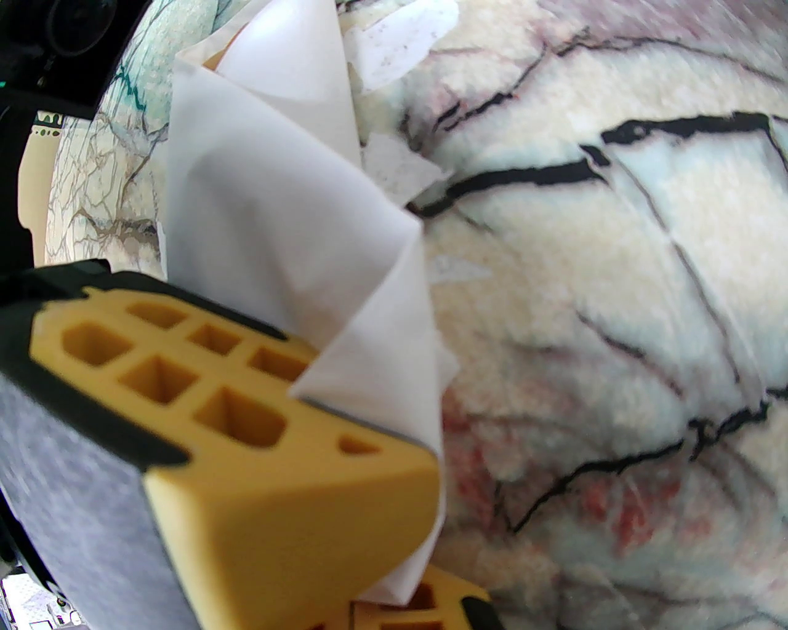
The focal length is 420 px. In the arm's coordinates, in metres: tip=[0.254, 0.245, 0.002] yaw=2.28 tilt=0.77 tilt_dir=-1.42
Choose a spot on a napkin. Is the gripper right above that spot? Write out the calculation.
Napkin: at (277, 226)
Spot straight below the gripper: (372, 518)
Error right in the picture ≈ -0.012 m
Error up in the picture ≈ 0.068 m
Picture right, in the arm's axes = (cos(yaw), sin(yaw)) = (cos(2.28), sin(2.28)) = (-0.651, 0.759)
Picture up, in the arm's axes = (-sin(yaw), cos(yaw)) = (-0.759, -0.651)
Move = error right * picture right + error up * picture up = -0.012 * (-0.651, 0.759) + 0.068 * (-0.759, -0.651) = (-0.044, -0.053) m
Target = tip + move = (0.254, 0.245) + (-0.044, -0.053) = (0.210, 0.192) m
Length of the move = sqrt((-0.044)^2 + (-0.053)^2) = 0.069 m
Lined up (within 0.02 m)? 0.069 >= 0.02, so no
